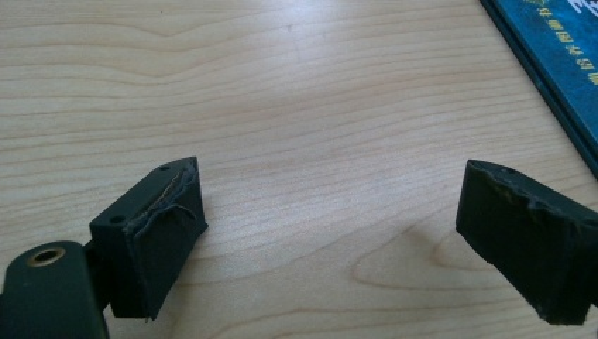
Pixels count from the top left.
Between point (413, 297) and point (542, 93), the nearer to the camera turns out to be point (413, 297).
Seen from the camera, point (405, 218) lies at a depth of 10.9 centimetres.
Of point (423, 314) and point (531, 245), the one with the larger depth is point (423, 314).
